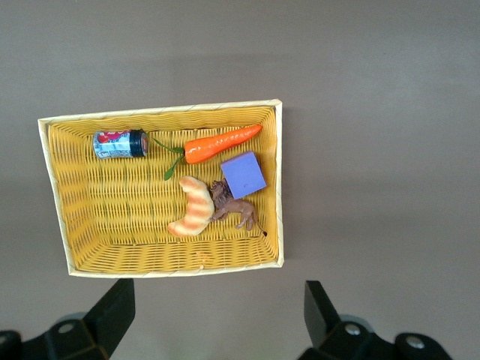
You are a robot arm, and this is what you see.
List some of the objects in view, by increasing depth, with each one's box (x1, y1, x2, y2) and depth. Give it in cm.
- blue cylindrical container: [93, 129, 148, 159]; 47.9 cm
- purple block: [220, 151, 266, 200]; 49.0 cm
- orange toy carrot: [154, 124, 262, 180]; 49.3 cm
- toy croissant: [167, 176, 214, 237]; 51.7 cm
- brown lion figurine: [210, 178, 267, 236]; 52.3 cm
- yellow wicker basket: [38, 100, 284, 278]; 55.4 cm

